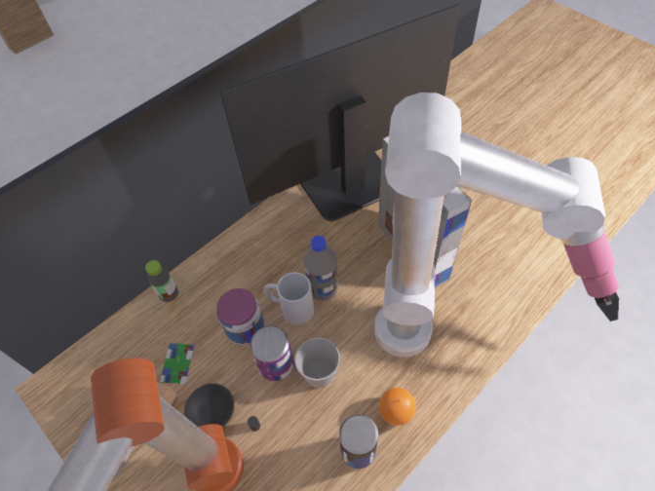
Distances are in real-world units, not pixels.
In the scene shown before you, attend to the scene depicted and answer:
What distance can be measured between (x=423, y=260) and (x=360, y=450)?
1.093 ft

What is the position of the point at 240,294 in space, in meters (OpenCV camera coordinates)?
(-0.176, 0.099, 1.084)

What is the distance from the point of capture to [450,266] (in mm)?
1138

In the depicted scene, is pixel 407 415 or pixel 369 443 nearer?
pixel 369 443

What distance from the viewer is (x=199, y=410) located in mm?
1054

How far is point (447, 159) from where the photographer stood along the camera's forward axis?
2.043 feet

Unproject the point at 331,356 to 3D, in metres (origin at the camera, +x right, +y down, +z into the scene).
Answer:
(0.009, 0.221, 1.068)

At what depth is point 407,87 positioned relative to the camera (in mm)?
1193

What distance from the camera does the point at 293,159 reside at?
118.8cm

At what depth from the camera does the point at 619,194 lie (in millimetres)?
1310

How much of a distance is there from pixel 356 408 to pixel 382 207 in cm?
44.5

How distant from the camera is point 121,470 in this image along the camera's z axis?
100.1 centimetres

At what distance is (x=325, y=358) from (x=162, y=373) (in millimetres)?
335

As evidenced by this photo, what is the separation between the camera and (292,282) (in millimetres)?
1130

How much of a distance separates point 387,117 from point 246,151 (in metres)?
0.35

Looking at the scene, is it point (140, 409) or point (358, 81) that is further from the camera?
point (358, 81)
